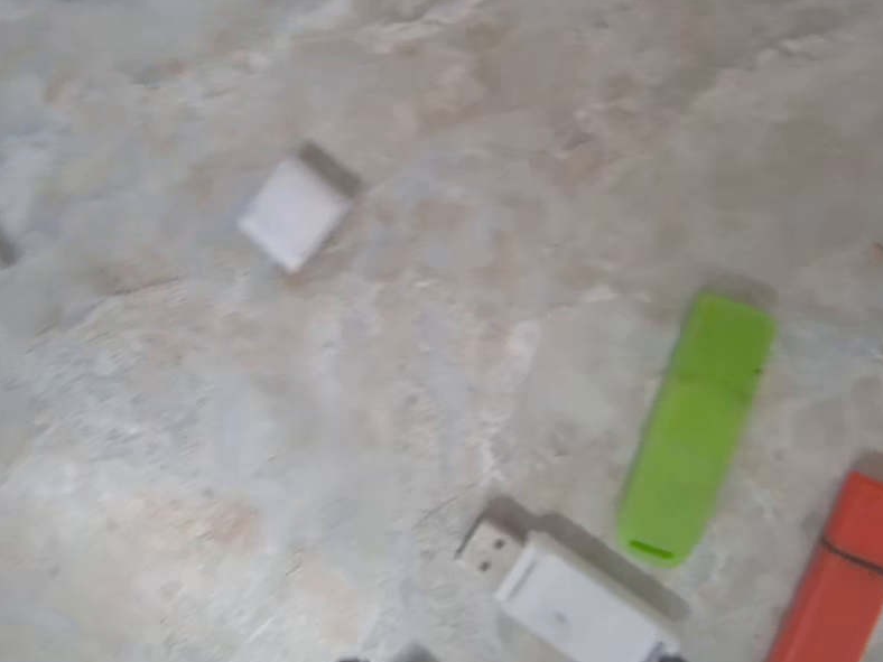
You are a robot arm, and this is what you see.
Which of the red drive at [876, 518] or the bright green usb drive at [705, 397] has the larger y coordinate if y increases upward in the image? the bright green usb drive
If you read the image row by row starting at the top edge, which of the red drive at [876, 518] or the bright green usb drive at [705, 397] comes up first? the bright green usb drive
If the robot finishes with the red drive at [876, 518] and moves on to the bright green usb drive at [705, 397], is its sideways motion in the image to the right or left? left
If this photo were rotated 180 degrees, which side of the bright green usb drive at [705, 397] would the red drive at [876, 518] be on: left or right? left
